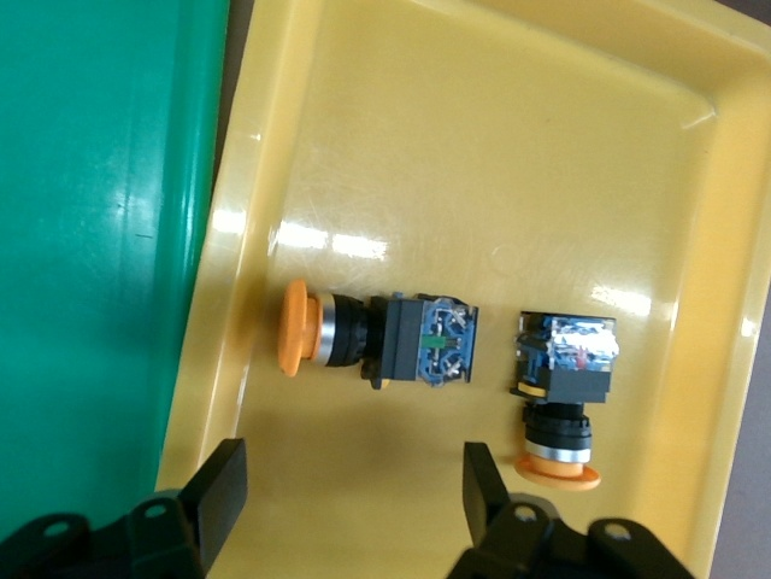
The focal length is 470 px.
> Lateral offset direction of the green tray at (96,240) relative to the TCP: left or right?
left
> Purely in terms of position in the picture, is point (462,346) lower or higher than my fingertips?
higher
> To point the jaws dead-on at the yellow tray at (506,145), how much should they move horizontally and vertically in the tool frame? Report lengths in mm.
right: 68 mm / up: 122 mm
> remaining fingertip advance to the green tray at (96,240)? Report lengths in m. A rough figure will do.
0.03 m
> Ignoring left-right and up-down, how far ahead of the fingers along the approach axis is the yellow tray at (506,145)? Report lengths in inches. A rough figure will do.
3 in
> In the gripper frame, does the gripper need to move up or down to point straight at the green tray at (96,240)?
up
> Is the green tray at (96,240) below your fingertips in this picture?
no
